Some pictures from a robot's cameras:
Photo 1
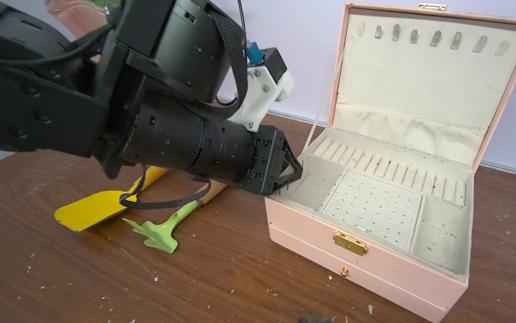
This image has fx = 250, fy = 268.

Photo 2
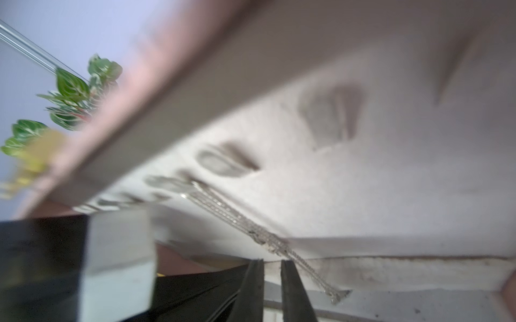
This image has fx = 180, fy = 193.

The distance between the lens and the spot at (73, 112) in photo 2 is 361 mm.
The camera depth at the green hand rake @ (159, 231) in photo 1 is 388 mm.
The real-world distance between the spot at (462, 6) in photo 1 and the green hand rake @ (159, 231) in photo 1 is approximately 574 mm.
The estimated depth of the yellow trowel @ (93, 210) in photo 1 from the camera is 419 mm.
